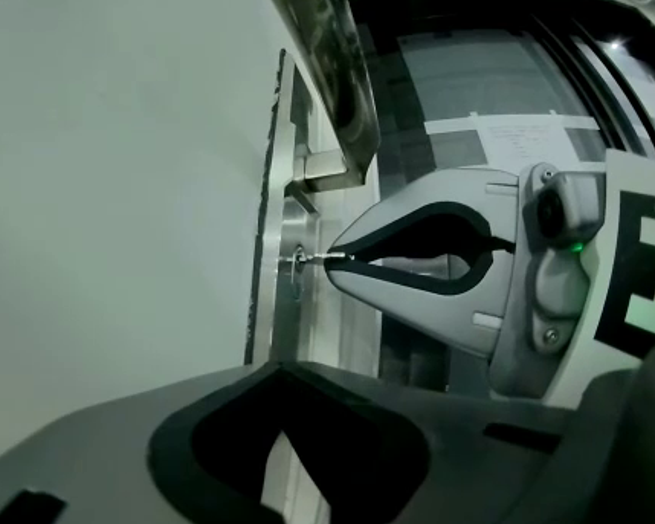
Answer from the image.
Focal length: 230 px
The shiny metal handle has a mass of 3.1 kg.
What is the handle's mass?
The handle's mass is 3.1 kg.
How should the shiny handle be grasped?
Close the jaws around its long bar and avoid knocking the plate behind it.
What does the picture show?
A grey gripper holds a small metal item at a metal plate below a shiny handle, with another gripper's jaws in the foreground.
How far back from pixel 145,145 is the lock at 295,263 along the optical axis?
about 9.2 centimetres
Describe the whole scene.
A pale, plain surface fills the left side, next to a metal plate with a shiny handle. A grey gripper with black-lined jaws reaches in from the right, pinching something small and metallic at the plate. Another gripper's dark jaws fill the bottom, and glass-like panels with papers are in the background.
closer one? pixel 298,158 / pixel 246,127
pixel 246,127
